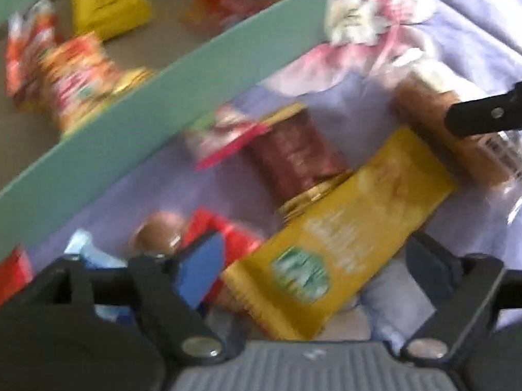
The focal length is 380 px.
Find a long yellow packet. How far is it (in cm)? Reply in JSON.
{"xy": [299, 279], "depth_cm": 17.3}
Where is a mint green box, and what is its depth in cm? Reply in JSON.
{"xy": [9, 204], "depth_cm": 15.7}
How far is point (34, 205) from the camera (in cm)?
17.2
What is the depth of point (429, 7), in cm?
29.8
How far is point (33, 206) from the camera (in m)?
0.172
